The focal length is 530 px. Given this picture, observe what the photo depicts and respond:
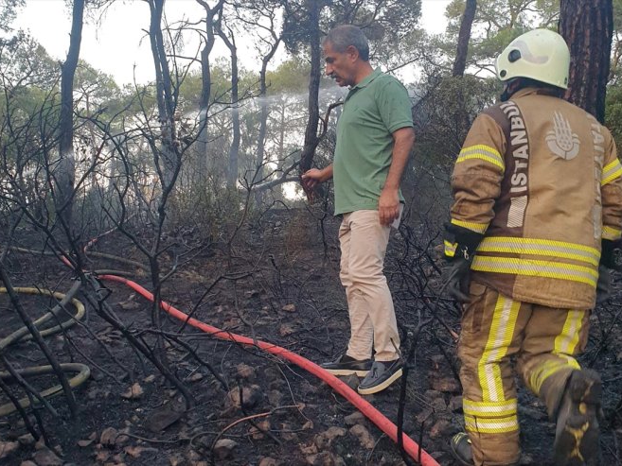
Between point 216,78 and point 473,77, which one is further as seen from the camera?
point 216,78

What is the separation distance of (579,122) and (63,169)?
23.1ft

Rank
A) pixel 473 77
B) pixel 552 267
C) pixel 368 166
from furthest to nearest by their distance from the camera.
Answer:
pixel 473 77 > pixel 368 166 > pixel 552 267

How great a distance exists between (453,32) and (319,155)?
21785 mm

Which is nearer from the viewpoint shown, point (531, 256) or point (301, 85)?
point (531, 256)

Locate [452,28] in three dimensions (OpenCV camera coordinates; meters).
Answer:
(7.30, -10.59, 27.32)

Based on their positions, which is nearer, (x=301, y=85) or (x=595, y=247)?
(x=595, y=247)

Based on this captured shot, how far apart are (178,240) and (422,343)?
2.25 metres

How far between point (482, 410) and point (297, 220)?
182 inches

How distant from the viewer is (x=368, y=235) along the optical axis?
9.12 ft

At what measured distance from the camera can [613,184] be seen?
86.2 inches

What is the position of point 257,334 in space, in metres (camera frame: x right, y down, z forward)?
(-0.37, 0.71, 3.70)

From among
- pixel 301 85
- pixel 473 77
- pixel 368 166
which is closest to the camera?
pixel 368 166

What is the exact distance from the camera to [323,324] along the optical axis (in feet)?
12.8

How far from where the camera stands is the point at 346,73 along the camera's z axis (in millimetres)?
2969

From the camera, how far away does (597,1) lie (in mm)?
3545

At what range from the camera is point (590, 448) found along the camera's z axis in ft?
5.55

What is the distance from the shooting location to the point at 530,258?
6.55 feet

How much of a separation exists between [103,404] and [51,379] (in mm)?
424

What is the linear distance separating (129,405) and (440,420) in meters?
1.51

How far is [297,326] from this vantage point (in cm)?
389

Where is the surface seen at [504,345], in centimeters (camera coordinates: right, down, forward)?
(75, 44, 204)

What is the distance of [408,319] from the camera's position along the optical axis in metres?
4.02
